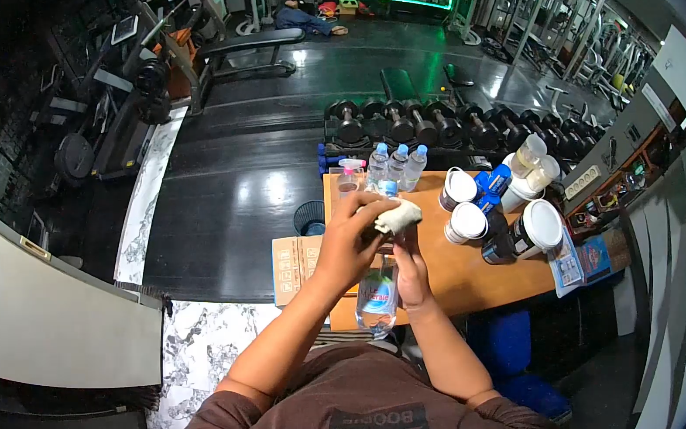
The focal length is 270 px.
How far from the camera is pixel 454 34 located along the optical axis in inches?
118.13

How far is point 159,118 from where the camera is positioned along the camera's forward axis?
2291 millimetres

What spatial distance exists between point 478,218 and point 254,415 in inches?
34.70

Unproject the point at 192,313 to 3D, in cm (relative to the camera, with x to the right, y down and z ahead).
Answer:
(-98.3, 65.8, 147.1)

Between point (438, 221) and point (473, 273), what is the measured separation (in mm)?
249

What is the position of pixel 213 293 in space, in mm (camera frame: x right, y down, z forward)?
(-842, 522, 1552)

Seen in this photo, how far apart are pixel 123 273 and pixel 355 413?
7.020ft

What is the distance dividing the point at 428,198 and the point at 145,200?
2216 mm

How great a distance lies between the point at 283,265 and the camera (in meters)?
1.300

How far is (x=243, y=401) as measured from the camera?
0.932 feet

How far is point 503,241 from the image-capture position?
0.932 metres

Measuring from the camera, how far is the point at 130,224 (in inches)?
69.72

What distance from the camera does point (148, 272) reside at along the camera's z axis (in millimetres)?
1570

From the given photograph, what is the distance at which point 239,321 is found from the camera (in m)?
1.484

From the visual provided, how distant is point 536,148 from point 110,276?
120.38 inches

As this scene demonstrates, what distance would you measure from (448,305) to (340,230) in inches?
27.81

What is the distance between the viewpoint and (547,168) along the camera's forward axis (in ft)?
2.470

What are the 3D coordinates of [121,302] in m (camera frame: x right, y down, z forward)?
(-1.322, 0.544, 1.136)
